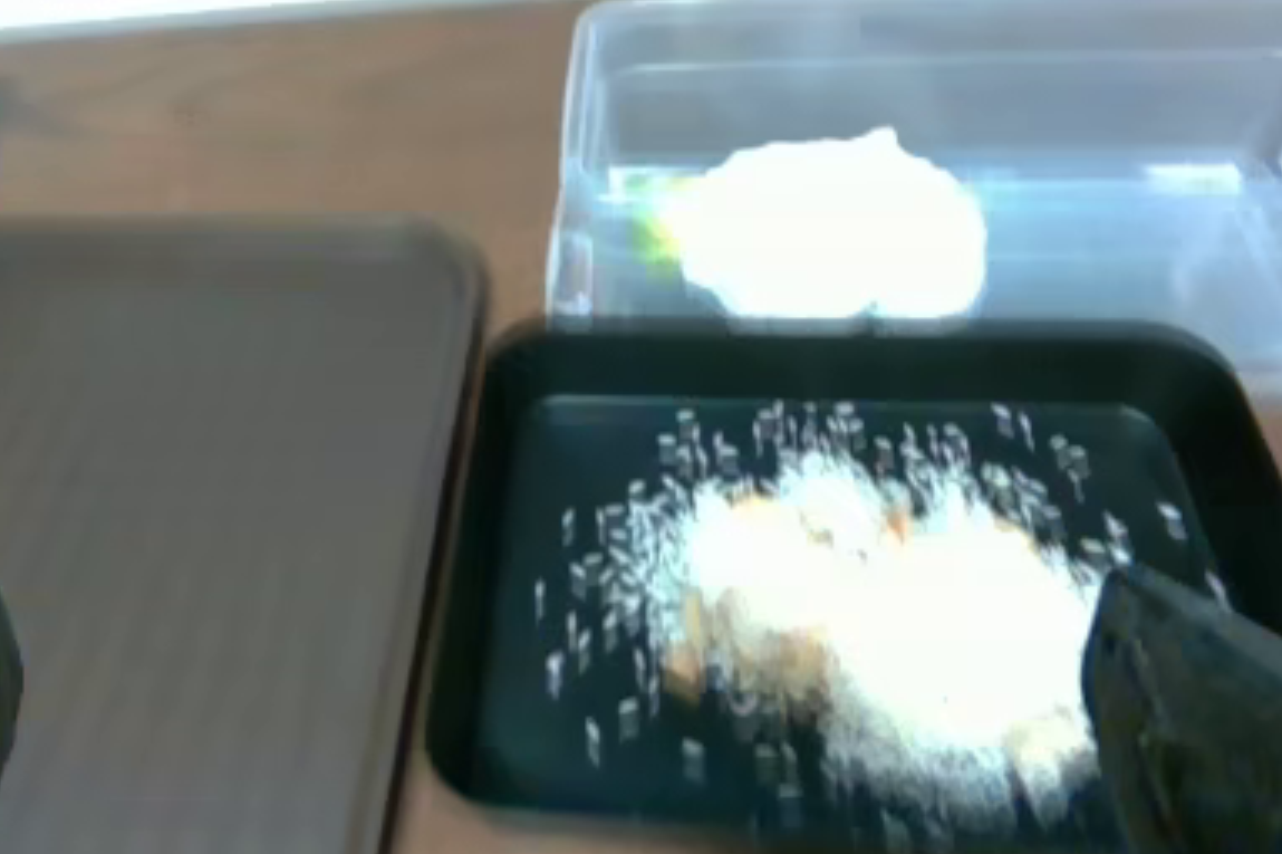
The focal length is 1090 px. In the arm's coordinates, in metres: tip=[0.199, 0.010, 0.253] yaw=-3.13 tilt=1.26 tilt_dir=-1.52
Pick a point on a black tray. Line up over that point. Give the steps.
Black tray: at (1116, 390)
Where the gripper would land: below the picture
Offset right in the picture ≈ 0.196 m
Offset up in the picture ≈ 0.231 m
Picture right, in the arm's axes = (cos(yaw), sin(yaw)) = (cos(-3.13), sin(-3.13)) = (-1.000, -0.012)
Picture up, in the arm's axes = (-sin(yaw), cos(yaw)) = (0.012, -1.000)
Move = offset right · picture right + offset up · picture up = 0.196 · (-1.000, -0.012) + 0.231 · (0.012, -1.000) = (-0.193, -0.233) m
Target = tip + move = (0.199, 0.010) + (-0.193, -0.233) = (0.006, -0.223) m
Length of the move = √((-0.193)² + (-0.233)²) = 0.303 m
Already lined up (within 0.02 m)? 0.303 ≥ 0.02, so no
